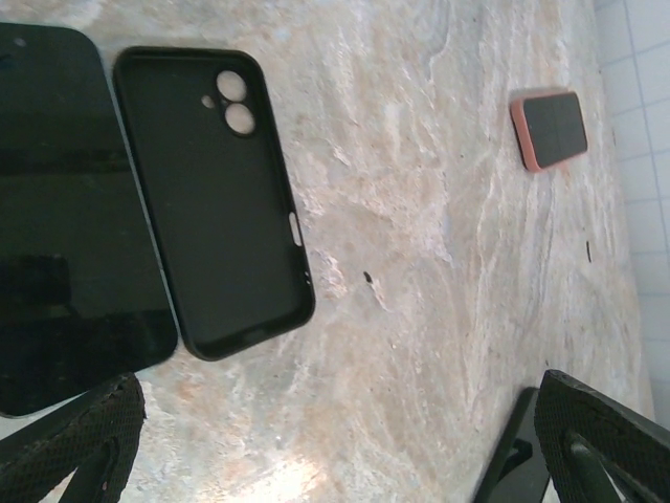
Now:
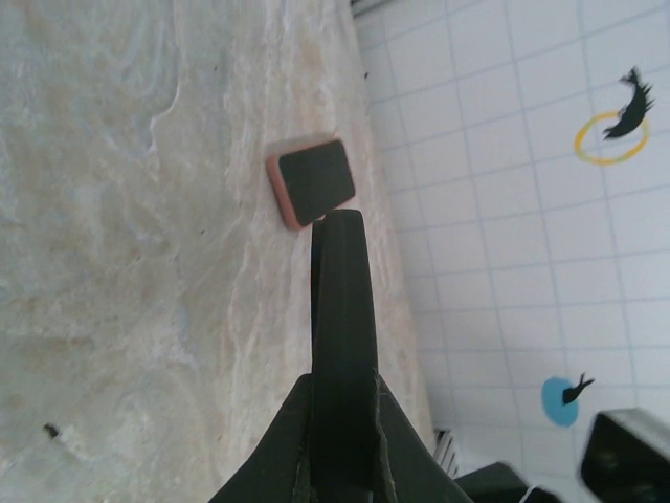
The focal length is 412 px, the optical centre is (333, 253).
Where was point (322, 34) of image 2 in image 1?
out of view
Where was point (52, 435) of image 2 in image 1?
[368, 281]
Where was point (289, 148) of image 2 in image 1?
[529, 95]
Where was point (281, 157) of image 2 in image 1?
[525, 100]
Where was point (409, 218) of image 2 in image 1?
[640, 188]
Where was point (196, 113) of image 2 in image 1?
[460, 57]
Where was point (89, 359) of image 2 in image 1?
[389, 234]
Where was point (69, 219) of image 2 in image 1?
[381, 126]
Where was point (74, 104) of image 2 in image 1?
[386, 42]
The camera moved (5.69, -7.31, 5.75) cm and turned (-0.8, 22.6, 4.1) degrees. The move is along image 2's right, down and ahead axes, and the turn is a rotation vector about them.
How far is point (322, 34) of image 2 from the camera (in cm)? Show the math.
Same point in image 1: out of view, so can't triangulate
Estimated depth ≈ 50.0 cm
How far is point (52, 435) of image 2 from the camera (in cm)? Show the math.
Same point in image 1: (368, 281)
Lens distortion: small
Without the rotation = (368, 281) rotated by (0.8, -22.6, -4.1) degrees = (203, 280)
Disparity in y = 280 - 435 = -155 px
Pixels from centre = 280 - 253 = 27 px
Depth = (focal length · move down - pixels from centre · move ahead) / disparity = (412 · (-7.31) - 27 · 5.75) / (-155) = (-3011.72 - 155.25) / (-155) = -3166.97 / (-155) = 20.4 cm
